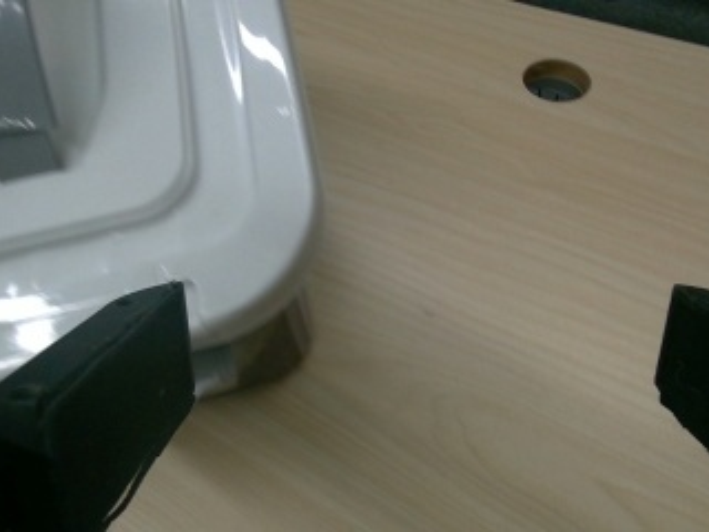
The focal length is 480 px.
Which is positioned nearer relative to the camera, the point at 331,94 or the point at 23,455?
the point at 23,455

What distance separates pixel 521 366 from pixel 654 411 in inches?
2.57

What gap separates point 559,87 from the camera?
358 mm

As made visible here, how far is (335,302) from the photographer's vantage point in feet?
0.91

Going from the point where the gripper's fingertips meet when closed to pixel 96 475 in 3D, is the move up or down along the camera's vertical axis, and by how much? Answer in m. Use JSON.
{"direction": "down", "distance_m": 0.019}

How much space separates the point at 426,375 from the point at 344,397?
4.4 centimetres

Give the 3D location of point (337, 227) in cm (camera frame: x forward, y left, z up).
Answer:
(30.4, 1.0, 2.4)

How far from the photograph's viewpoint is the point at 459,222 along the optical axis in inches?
11.61

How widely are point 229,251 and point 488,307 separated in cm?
16.1

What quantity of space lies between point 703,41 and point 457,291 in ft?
4.94

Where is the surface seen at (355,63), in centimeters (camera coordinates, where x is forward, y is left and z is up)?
(38.6, -0.1, 16.3)

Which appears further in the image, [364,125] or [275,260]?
[364,125]

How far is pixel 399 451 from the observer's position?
0.23 metres

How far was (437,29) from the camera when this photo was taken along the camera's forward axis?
39.8 cm

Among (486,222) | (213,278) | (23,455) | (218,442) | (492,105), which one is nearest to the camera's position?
(23,455)

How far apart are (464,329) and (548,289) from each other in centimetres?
5.4

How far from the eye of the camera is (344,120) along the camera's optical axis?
13.86 inches

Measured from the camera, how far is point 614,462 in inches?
8.57

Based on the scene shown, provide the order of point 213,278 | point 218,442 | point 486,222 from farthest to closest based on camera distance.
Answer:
point 486,222
point 218,442
point 213,278

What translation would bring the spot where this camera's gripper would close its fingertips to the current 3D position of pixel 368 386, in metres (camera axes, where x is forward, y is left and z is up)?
(0.138, 0.007, -0.054)

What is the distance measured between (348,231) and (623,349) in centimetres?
16.8

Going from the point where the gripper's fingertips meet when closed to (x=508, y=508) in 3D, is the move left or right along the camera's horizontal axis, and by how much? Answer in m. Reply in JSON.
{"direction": "right", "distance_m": 0.055}

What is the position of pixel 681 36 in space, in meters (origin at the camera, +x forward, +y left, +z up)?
(1.298, -0.920, 0.646)

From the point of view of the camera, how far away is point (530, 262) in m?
0.27

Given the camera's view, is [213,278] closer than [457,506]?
Yes

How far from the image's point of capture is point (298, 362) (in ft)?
0.85

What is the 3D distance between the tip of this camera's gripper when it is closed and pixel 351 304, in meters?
0.16
